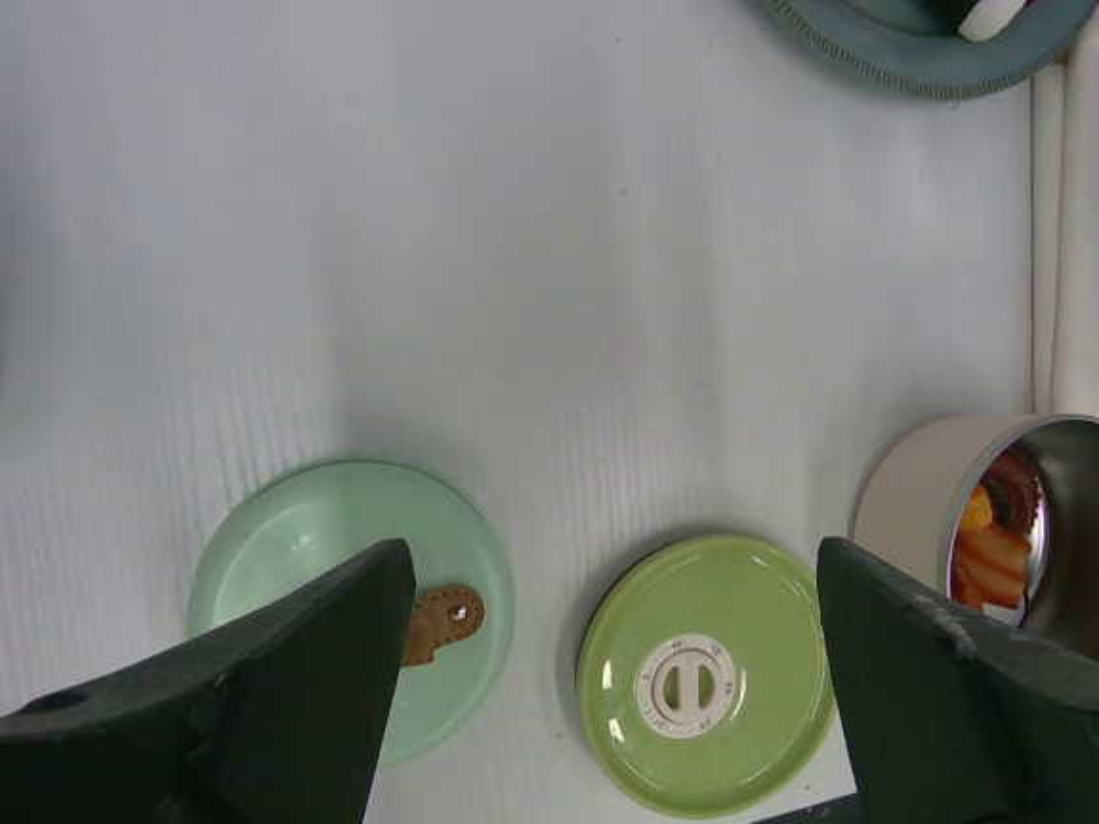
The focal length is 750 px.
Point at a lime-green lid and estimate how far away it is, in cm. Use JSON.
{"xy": [701, 672], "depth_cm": 29.8}
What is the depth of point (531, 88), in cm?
27.4
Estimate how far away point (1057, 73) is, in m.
0.336
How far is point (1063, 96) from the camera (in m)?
0.336
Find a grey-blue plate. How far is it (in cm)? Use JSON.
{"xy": [891, 39], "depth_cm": 29.8}
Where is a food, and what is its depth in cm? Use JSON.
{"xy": [1002, 506], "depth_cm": 32.9}
